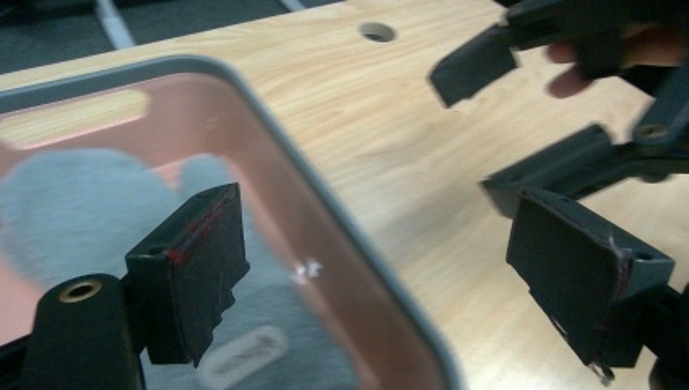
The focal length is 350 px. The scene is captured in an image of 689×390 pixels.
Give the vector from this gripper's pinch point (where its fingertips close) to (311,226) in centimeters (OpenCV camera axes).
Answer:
(-3.0, 1.3, 9.8)

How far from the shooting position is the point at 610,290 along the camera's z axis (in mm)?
65

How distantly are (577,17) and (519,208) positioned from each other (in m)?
0.114

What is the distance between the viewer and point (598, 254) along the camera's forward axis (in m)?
0.067

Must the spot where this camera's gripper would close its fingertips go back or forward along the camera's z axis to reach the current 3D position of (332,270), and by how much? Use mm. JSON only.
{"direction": "forward", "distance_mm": 95}

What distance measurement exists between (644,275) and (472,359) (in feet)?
0.636

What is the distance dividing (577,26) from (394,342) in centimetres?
16.9

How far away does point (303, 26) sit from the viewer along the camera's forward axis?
44.8 cm

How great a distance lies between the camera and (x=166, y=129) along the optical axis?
10.30 inches

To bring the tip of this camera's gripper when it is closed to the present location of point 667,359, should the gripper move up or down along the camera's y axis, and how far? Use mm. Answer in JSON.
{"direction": "down", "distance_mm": 22}

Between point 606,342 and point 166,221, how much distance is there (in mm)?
93

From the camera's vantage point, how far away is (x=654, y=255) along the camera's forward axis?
62 mm

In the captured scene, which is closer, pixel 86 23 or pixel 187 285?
pixel 187 285

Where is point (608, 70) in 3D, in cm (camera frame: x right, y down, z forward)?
(12.7, -5.9, 16.7)

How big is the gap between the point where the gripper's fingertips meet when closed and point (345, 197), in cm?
18.3

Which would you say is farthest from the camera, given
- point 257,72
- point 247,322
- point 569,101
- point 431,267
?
point 569,101

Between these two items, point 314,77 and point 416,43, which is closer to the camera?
point 314,77

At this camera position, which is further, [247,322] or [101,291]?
[247,322]

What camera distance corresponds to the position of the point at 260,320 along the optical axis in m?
0.218

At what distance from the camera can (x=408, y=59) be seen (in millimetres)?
436

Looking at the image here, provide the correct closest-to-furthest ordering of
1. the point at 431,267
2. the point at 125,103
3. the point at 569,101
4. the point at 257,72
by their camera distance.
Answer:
the point at 431,267 → the point at 125,103 → the point at 257,72 → the point at 569,101

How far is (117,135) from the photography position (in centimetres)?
24.1

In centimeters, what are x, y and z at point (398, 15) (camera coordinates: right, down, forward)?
(8.0, -25.5, 49.9)

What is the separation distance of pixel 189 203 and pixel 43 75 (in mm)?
364

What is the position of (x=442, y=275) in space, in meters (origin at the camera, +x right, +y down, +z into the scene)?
(0.075, 0.061, 0.264)

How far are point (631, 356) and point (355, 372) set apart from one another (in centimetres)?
16.9

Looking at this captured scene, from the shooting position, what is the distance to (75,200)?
0.746 feet
